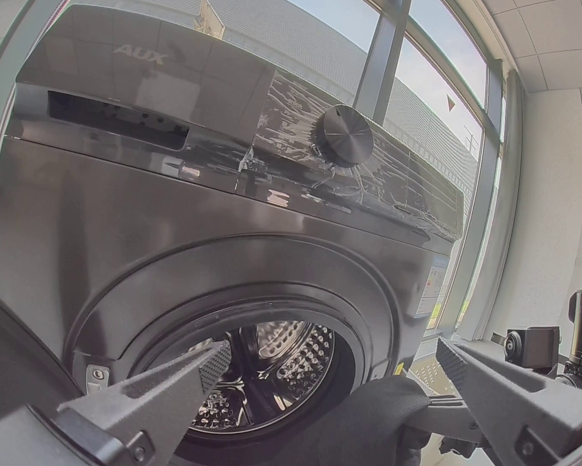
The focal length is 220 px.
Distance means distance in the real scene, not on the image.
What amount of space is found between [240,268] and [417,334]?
0.330 m

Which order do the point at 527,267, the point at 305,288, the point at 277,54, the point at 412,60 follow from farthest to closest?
the point at 527,267, the point at 412,60, the point at 277,54, the point at 305,288

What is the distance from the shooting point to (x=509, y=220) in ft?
4.700

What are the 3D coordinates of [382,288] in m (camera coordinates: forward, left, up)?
(0.265, -0.116, -0.073)

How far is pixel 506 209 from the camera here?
143.8cm

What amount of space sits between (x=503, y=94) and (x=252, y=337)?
3.087 meters

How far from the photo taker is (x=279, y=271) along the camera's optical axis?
21.3 centimetres

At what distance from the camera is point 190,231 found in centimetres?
16.6

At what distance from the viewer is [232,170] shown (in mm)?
166

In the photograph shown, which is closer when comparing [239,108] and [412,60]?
[239,108]

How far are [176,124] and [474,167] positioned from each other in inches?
87.01

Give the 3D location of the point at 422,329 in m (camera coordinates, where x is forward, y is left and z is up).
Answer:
(0.330, -0.229, -0.175)

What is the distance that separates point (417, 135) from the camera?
1150 millimetres

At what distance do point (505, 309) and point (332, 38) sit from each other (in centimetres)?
263.5

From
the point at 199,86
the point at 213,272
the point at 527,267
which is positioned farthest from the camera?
the point at 527,267

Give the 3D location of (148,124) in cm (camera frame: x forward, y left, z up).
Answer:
(13.6, 10.3, 7.6)

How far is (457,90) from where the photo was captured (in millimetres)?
1210

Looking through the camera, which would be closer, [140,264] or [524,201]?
[140,264]

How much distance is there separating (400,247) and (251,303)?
0.191 meters

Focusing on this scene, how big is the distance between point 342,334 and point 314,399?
207mm

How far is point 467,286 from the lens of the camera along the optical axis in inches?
63.63

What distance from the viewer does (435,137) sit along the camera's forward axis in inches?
48.13

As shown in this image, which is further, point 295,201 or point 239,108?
point 295,201
